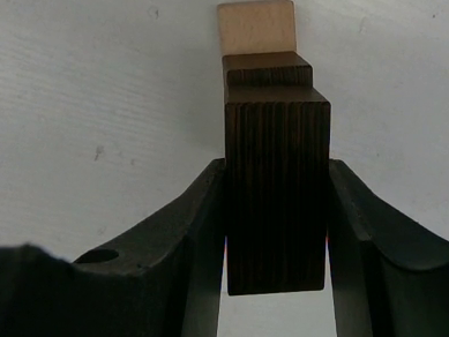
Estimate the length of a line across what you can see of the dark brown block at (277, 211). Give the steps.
Actual size ≈ 7.0 cm
Edges: (277, 66), (277, 292)
Apparent size = 292 - 66 = 226 px
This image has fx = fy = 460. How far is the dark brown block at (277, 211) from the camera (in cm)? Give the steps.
Depth = focal length * actual size / apparent size = 460 * 7.0 / 226 = 14.2 cm
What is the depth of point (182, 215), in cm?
9.5
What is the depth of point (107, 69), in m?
0.184
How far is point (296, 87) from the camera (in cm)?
14.8
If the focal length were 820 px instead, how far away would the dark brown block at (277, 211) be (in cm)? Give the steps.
Depth = focal length * actual size / apparent size = 820 * 7.0 / 226 = 25.4 cm
